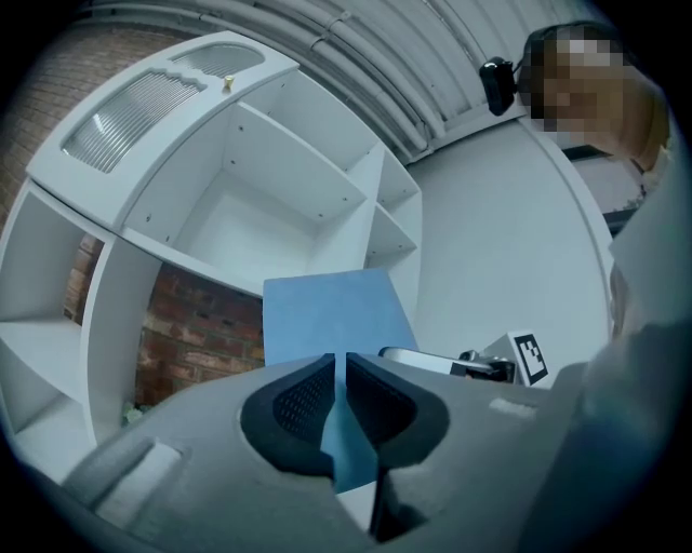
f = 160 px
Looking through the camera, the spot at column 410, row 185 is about 0.66 meters away.
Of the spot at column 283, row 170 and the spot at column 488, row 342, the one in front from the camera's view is the spot at column 283, row 170.
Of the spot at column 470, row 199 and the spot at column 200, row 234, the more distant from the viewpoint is the spot at column 470, row 199.
